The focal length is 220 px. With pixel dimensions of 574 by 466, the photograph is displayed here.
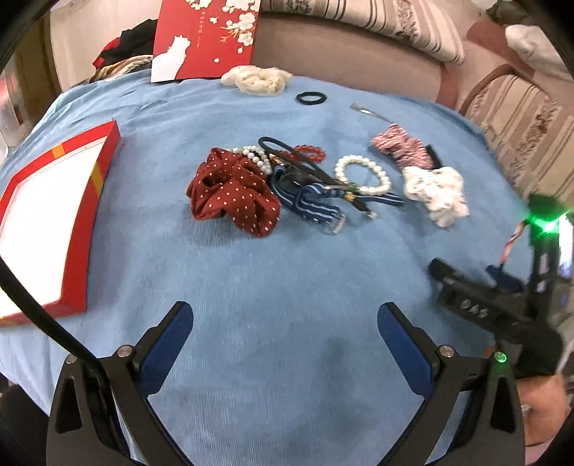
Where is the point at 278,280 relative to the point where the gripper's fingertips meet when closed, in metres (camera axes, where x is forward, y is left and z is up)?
(0.027, 0.005, 0.006)

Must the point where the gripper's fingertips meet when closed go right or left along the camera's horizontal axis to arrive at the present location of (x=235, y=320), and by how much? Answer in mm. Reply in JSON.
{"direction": "left", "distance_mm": 33}

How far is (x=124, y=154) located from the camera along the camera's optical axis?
0.691ft

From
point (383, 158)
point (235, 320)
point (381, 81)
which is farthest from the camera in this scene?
point (381, 81)

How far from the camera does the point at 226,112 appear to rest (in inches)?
10.41

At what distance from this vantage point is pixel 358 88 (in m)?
0.46

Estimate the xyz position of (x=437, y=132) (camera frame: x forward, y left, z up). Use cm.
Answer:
(35.6, -33.2, 23.6)

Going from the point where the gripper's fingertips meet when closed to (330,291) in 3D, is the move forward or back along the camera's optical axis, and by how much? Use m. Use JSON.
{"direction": "forward", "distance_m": 0.026}

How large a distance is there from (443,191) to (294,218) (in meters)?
0.16

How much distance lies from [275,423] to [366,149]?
1.007 feet

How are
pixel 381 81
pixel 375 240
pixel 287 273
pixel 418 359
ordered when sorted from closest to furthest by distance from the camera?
pixel 418 359 < pixel 287 273 < pixel 375 240 < pixel 381 81

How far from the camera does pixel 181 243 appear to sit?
0.16m

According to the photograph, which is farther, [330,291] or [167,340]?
[330,291]

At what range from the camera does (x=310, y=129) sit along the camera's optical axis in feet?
0.86

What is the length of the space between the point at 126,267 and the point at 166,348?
10.4 cm

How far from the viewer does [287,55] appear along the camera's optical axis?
0.40 m

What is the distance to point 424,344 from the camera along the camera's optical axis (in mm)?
66

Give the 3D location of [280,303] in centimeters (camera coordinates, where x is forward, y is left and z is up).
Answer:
(14.8, 0.3, -4.3)

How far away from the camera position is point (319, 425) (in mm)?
104

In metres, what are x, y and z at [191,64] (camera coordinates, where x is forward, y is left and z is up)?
(0.331, 0.202, 0.378)

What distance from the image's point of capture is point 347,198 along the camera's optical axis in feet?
0.62

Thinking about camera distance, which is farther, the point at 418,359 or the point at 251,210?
the point at 251,210

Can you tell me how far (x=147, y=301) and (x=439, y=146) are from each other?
0.49 m

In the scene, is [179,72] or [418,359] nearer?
[418,359]

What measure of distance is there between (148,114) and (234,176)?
0.860ft

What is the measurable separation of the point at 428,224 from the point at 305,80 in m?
0.42

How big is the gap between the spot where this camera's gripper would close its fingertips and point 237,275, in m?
0.04
